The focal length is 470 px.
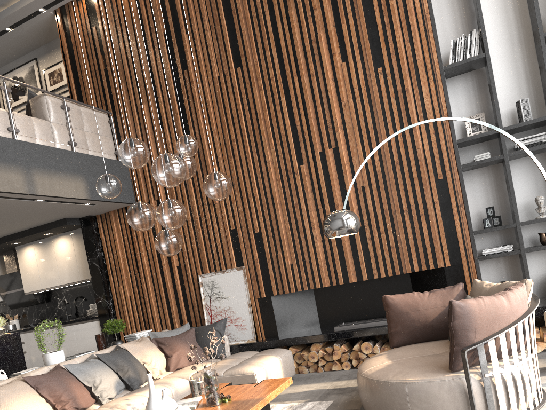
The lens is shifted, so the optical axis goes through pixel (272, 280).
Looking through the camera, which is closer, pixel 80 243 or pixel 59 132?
pixel 59 132

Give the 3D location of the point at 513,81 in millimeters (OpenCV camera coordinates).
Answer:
(2662, -2210, 5172)

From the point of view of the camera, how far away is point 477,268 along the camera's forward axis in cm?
518

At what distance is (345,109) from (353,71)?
41cm

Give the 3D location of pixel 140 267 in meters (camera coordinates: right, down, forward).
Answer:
(-1.93, -0.19, 6.79)

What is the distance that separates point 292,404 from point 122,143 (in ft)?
9.07

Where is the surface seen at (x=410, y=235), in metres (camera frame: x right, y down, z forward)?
(1.56, -0.51, 5.27)

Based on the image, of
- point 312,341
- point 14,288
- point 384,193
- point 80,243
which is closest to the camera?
point 384,193

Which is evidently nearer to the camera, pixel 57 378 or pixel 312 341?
pixel 57 378

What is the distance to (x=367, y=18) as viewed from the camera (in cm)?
526

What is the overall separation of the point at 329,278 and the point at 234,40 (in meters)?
3.24

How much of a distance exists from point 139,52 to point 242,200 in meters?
2.60

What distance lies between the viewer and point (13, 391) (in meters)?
3.85

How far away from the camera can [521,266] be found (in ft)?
17.1

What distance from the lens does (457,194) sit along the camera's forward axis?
505 centimetres

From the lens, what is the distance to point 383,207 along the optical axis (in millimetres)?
5382

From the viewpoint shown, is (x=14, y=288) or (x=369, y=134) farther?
(x=14, y=288)

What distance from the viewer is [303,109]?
5615 mm

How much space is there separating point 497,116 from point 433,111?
653mm

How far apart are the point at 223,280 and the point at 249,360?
4.72 feet

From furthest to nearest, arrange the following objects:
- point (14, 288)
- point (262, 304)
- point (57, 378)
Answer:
1. point (14, 288)
2. point (262, 304)
3. point (57, 378)

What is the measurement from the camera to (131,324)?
695 cm

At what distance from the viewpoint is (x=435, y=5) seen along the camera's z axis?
5.41m
